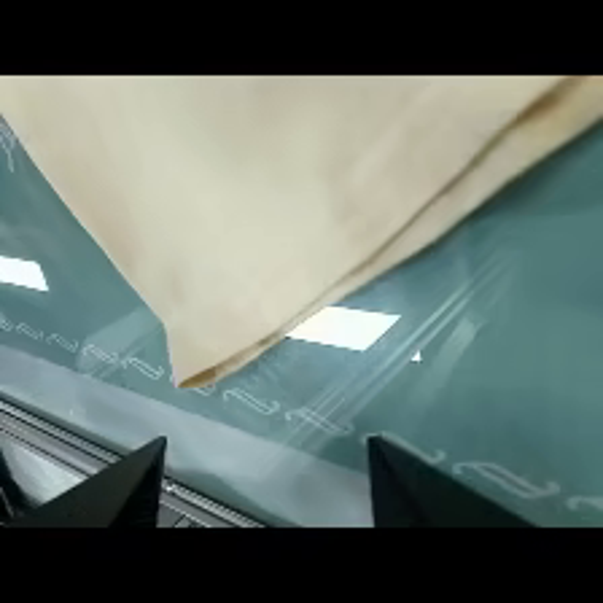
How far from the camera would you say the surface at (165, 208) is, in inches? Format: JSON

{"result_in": 9.3}

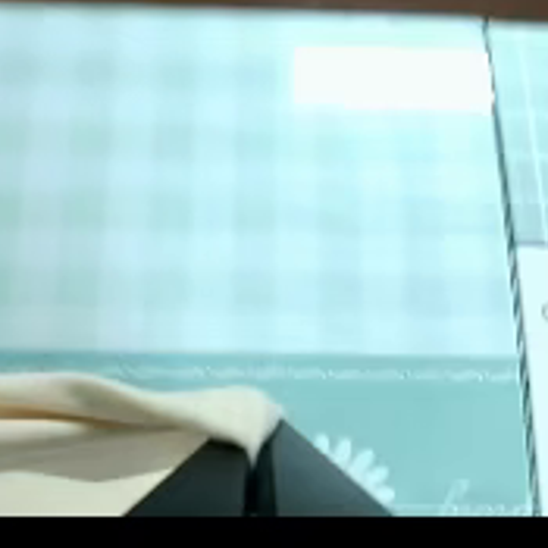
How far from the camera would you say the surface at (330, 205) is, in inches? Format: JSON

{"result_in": 26.9}

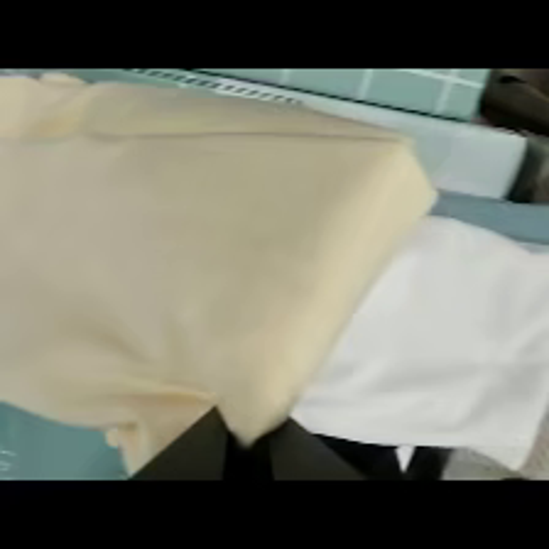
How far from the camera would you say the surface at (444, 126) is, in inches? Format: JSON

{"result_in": 15.5}

